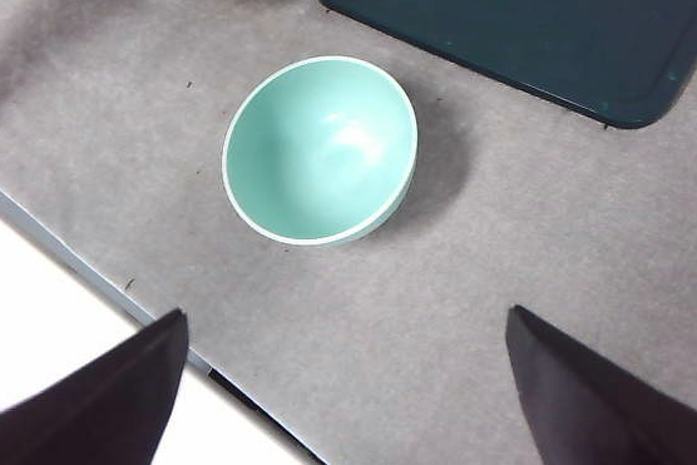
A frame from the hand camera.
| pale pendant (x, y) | Not found |
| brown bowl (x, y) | No brown bowl visible |
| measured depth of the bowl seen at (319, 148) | 38.7 cm |
